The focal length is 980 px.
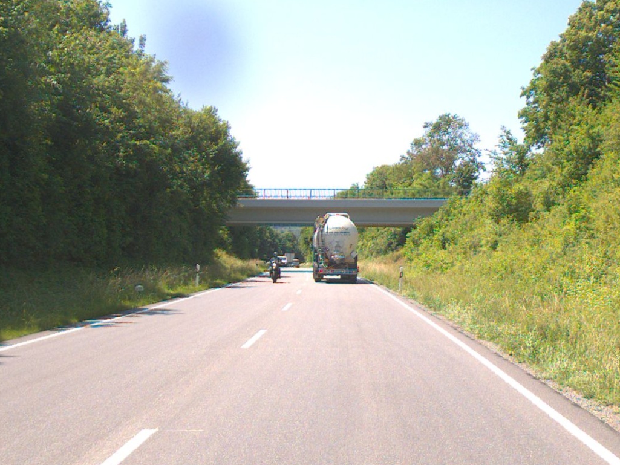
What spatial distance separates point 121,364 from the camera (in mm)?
14105

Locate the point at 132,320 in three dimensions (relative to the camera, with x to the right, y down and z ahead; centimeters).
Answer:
(-422, 199, 2354)

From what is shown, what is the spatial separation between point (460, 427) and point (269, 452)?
1.99 metres

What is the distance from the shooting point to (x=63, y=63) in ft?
114

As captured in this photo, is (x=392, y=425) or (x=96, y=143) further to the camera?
(x=96, y=143)

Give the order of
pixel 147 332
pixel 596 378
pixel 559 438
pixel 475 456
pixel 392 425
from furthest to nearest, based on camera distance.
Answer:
pixel 147 332
pixel 596 378
pixel 392 425
pixel 559 438
pixel 475 456

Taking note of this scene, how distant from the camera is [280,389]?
11340 mm

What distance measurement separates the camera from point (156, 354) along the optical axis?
50.2ft

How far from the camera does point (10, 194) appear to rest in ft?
100

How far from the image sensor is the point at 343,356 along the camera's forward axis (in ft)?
49.3

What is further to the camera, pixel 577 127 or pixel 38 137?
pixel 577 127

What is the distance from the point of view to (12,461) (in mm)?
7290

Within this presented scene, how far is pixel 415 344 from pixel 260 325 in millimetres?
5735

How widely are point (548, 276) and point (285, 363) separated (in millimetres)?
21117

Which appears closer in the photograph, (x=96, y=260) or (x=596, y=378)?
(x=596, y=378)

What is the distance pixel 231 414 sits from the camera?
30.8 ft

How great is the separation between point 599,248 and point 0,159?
60.3ft

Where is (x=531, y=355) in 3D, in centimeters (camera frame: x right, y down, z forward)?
(336, 178, 1462)

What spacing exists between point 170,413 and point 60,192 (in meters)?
25.7

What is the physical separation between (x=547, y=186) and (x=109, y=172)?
79.8 ft

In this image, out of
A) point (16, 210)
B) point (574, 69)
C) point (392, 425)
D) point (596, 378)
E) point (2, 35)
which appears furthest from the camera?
point (574, 69)

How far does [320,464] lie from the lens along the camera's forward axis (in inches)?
282

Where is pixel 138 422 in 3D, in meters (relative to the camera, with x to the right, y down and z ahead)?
(-1.55, 1.64, 8.95)
